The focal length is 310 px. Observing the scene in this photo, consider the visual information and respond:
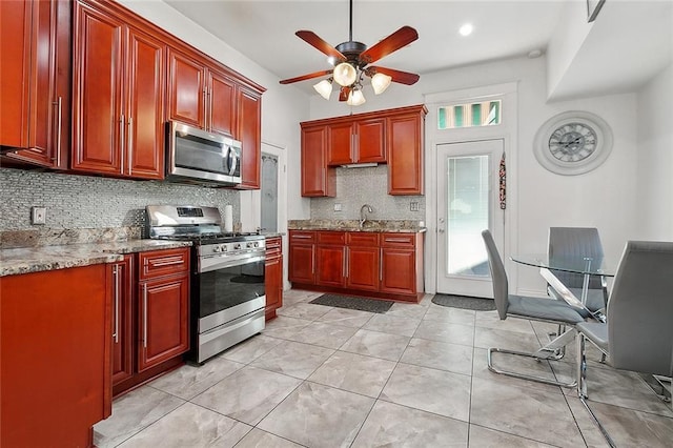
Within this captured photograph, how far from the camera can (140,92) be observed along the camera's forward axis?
7.43ft

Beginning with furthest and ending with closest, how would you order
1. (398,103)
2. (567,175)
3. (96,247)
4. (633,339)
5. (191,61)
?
(398,103)
(567,175)
(191,61)
(96,247)
(633,339)

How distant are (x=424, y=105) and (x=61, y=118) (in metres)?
3.82

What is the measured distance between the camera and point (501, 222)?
4039 millimetres

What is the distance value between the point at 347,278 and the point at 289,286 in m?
0.96

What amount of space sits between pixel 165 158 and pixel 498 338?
3.23m

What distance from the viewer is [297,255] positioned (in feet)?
15.0

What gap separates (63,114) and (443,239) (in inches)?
160

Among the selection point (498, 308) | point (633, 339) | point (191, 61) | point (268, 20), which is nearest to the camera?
point (633, 339)

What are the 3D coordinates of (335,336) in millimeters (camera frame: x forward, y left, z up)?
(2875, 5, -1023)

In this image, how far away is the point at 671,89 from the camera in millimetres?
2793

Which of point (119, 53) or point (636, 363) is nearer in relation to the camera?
point (636, 363)

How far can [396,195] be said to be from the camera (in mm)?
4453

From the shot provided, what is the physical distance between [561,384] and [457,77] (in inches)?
148

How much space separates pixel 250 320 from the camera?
9.07ft

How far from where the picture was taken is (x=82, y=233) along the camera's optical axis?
2.19 meters

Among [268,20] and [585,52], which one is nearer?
[585,52]

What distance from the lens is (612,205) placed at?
357cm

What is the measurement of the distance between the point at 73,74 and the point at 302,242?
3.08 m

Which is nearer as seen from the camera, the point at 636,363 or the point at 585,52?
the point at 636,363

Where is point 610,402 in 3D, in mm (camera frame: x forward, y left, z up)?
(1849, -1610, -1047)

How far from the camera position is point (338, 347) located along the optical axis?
2619 mm

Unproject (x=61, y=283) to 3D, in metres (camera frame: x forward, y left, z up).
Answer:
(1.32, 1.15, -0.25)
